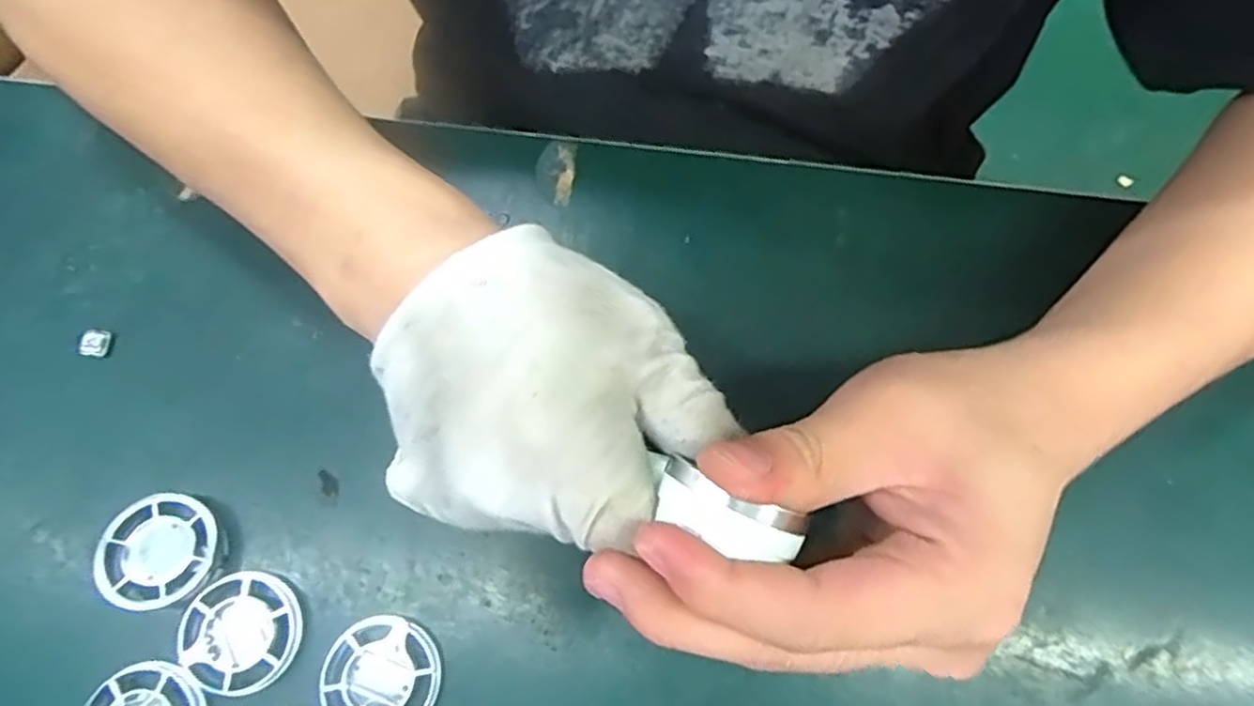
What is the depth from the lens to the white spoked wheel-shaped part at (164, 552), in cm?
25.5
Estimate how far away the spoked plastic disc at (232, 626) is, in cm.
25.0
